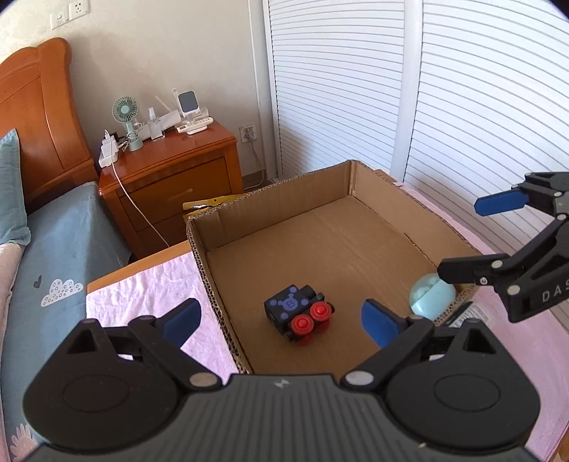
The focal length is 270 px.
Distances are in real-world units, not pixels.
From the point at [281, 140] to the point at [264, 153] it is 5.6 in.
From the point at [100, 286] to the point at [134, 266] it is 2.5 in.
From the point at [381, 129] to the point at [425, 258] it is 21.0 in.
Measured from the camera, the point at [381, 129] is 27.0 in away.
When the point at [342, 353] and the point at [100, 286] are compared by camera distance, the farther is the point at [100, 286].
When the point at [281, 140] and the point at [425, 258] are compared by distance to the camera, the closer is the point at [425, 258].
